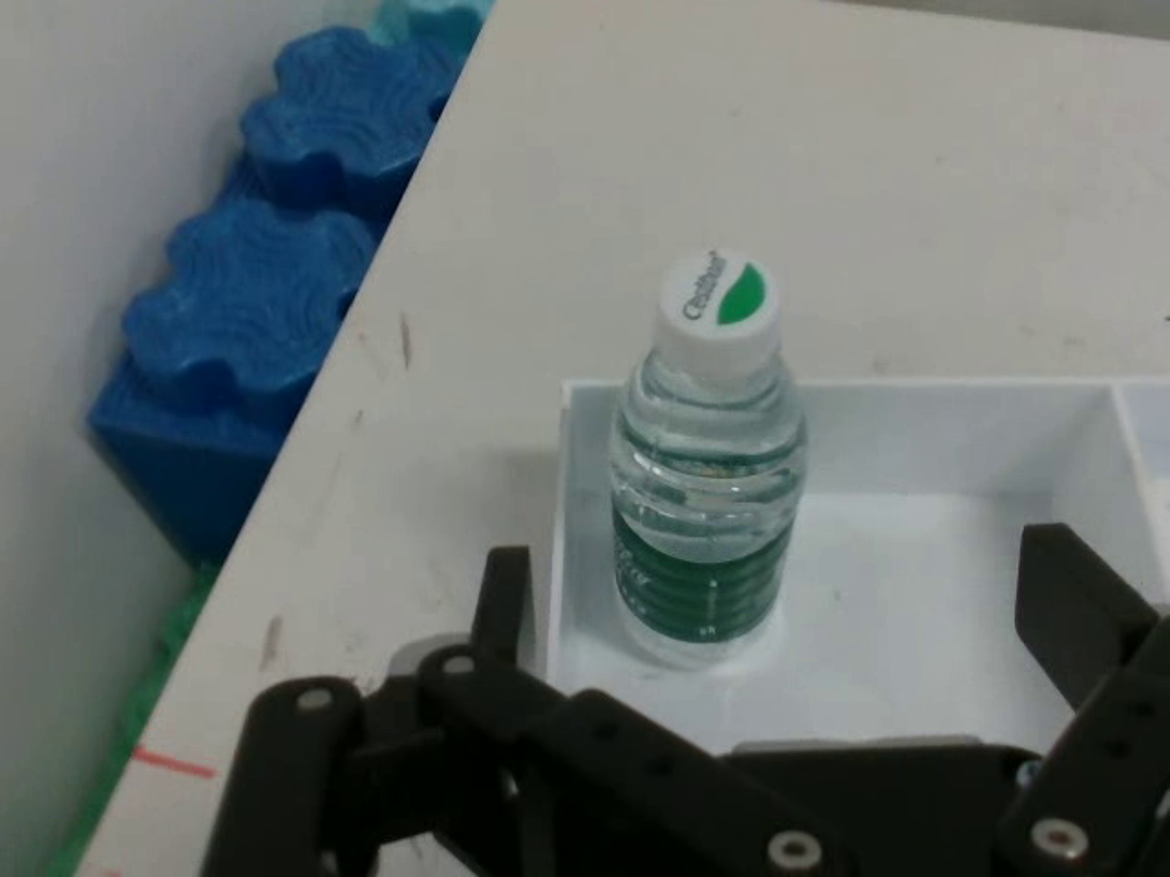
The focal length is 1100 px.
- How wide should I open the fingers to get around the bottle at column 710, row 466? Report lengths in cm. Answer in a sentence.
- The width of the bottle at column 710, row 466 is 5.6cm.
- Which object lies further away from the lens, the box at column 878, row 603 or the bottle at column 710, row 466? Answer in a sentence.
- In this photo, of the box at column 878, row 603 and the bottle at column 710, row 466, the more distant one is the box.
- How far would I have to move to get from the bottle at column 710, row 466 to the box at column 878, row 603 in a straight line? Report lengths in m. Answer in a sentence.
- The actual distance between the bottle at column 710, row 466 and the box at column 878, row 603 is close to 0.157m.
